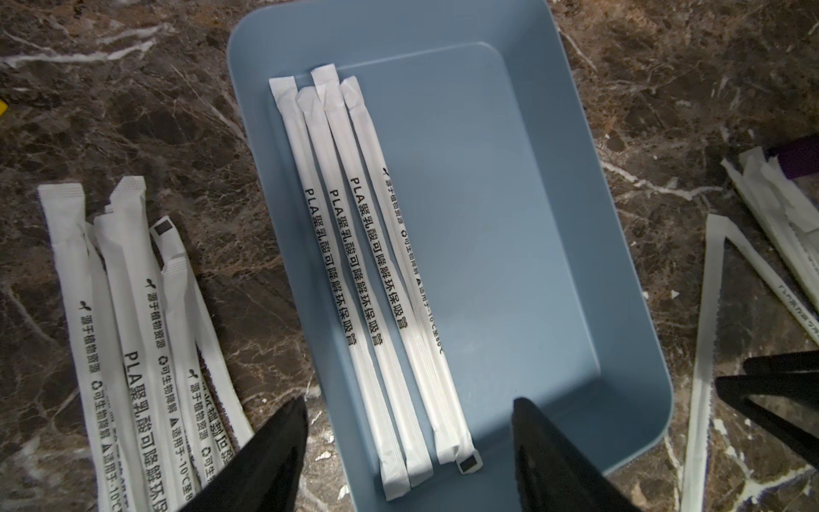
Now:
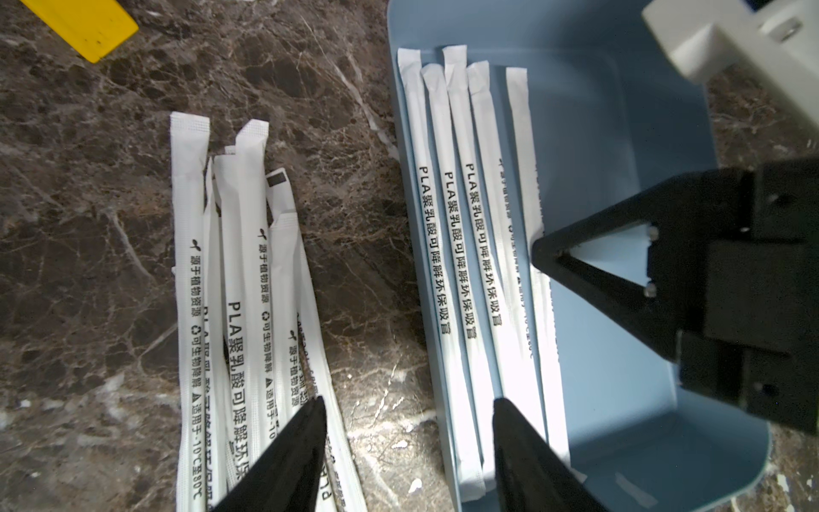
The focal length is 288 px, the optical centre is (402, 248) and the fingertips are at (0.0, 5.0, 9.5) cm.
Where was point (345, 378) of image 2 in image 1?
[260, 403]
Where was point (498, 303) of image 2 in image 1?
[400, 307]
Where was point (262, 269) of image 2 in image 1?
[154, 316]
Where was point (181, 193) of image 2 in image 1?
[64, 258]
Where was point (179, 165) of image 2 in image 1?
[58, 233]
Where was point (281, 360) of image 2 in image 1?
[186, 398]
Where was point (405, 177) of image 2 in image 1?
[293, 202]
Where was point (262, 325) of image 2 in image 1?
[160, 370]
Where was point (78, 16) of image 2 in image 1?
out of view
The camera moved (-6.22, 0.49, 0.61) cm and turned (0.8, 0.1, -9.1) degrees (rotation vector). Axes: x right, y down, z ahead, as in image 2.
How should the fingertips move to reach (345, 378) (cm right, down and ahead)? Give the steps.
In image 1: (260, 403)
Lens distortion: small
Without the rotation = (260, 403) rotated by (-0.8, -0.1, 9.1) degrees = (235, 384)
Shift in x = 235 − 345 = -110 px
Pixels from centre = 235 − 402 = -167 px
Depth = (focal length × move right − pixels from centre × move ahead) ÷ shift = (288 × (-6.22) − (-167) × 0.61) ÷ (-110) = (-1791.36 − (-101.87)) ÷ (-110) = -1689.49 ÷ (-110) = 15.4 cm
Right of the camera ≈ -3.0 cm
Down from the camera ≈ 6.5 cm
Offset = (right, down, depth) − fingertips = (-3.0, 6.5, 15.4) − (0.0, 5.0, 9.5) = (-3.0, 1.5, 5.9) cm
Between the fingers? no
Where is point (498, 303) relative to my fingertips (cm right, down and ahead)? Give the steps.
In image 1: (400, 307)
Lens distortion: small
Without the rotation = (400, 307) rotated by (-0.8, -0.1, 9.1) degrees = (390, 310)
Shift in x = 390 − 498 = -108 px
Pixels from centre = 390 − 402 = -12 px
Depth = (focal length × move right − pixels from centre × move ahead) ÷ shift = (288 × (-6.22) − (-12) × 0.61) ÷ (-108) = (-1791.36 − (-7.32)) ÷ (-108) = -1784.04 ÷ (-108) = 16.5 cm
Right of the camera ≈ 5.5 cm
Down from the camera ≈ 3.0 cm
Offset = (right, down, depth) − fingertips = (5.5, 3.0, 16.5) − (0.0, 5.0, 9.5) = (5.5, -2.0, 7.0) cm
Between the fingers? no
